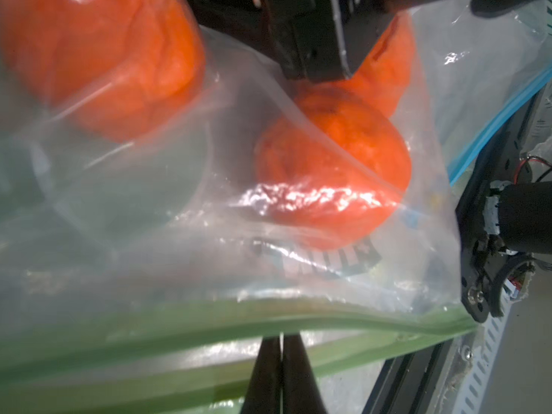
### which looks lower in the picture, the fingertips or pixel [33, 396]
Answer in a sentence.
In the picture, pixel [33, 396] appears lower than the fingertips.

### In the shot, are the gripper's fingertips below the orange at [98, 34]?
Yes.

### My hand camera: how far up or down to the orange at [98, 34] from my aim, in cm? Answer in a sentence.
On the wrist cam picture, the orange at [98, 34] is away from where the fingers aim, vertically, by 9.3 cm up.

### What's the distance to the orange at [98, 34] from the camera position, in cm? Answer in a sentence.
The distance from the camera to the orange at [98, 34] is 7.0 cm.

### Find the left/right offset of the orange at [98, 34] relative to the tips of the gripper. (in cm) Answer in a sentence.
The side offset from the fingertips to the orange at [98, 34] works out to 5.1 cm to the left.

